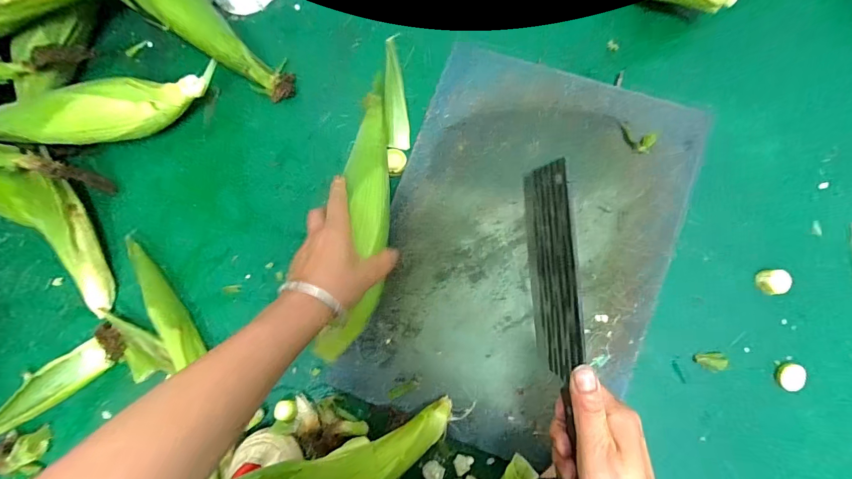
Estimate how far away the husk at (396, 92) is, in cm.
45.1
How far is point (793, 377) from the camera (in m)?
0.376
